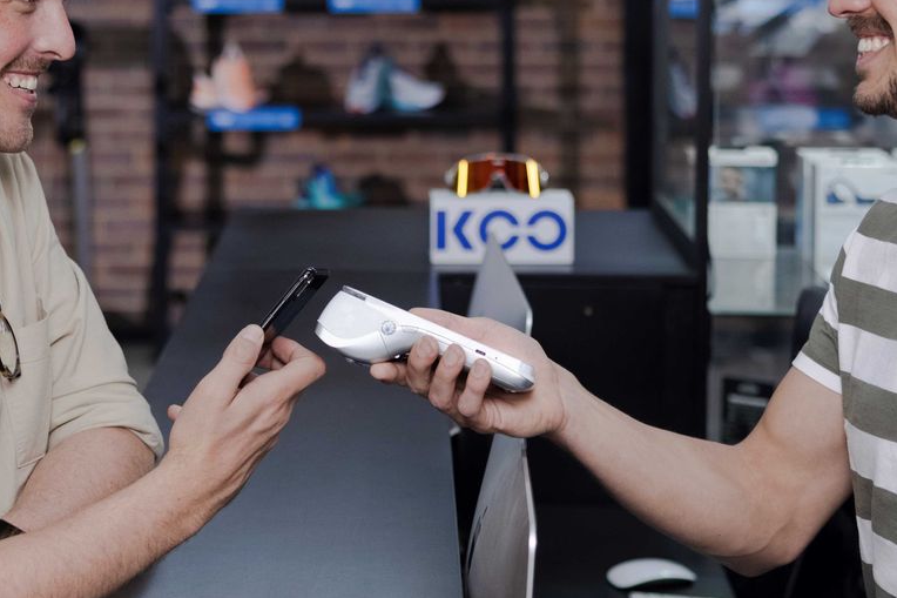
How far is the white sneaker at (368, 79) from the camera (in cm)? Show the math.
Edge pixels: (375, 44), (366, 114)
True span across the line of sight: about 27.3 cm
Apparent span = sqrt((375 - 366)^2 + (114 - 44)^2) = 71 px
Focal length: about 2060 px
Distance from the camera = focal length * true span / apparent span = 2060 * 27.3 / 71 = 792.1 cm
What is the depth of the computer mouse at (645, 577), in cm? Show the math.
Edge pixels: (605, 576), (695, 573)
True span across the line of sight: about 13.9 cm
Apparent span = sqrt((695 - 605)^2 + (576 - 573)^2) = 90 px
Distance from the camera = focal length * true span / apparent span = 2060 * 13.9 / 90 = 318.2 cm
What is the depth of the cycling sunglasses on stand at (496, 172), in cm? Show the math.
Edge pixels: (447, 173), (545, 175)
True span across the line of sight: about 15.8 cm
Apparent span = sqrt((545 - 447)^2 + (175 - 173)^2) = 98 px
Distance from the camera = focal length * true span / apparent span = 2060 * 15.8 / 98 = 332.1 cm
